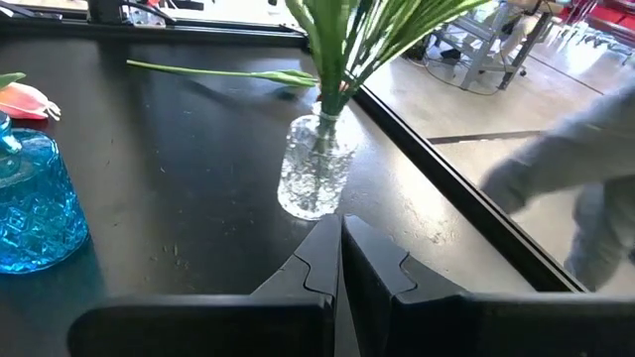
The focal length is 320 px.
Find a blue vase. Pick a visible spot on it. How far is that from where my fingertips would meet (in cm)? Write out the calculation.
Where the fingertips would meet: at (346, 231), depth ≈ 10.9 cm
Blue vase: at (43, 221), depth ≈ 21.1 cm
Ahead = object depth − fingertip depth = 21.1 − 10.9 = 10.2 cm
Right of the fingertips ≈ -19.1 cm
Down from the fingertips ≈ 1.2 cm
Total distance = √(ahead² + right² + down²) = √(10.2² + (-19.1)² + 1.2²) = 21.7 cm
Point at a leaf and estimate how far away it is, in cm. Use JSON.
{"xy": [21, 74], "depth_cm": 31.9}
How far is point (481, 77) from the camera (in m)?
3.148
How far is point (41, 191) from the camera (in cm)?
20.1
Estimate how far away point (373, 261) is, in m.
0.071
